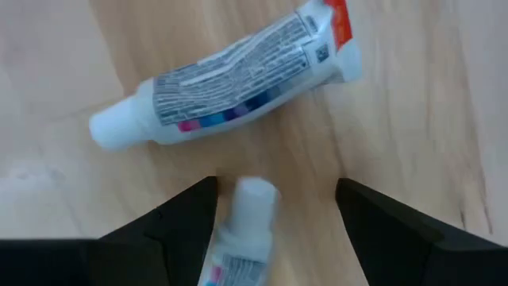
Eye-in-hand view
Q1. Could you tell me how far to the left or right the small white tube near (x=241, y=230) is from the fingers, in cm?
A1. Maybe 1.6 centimetres left.

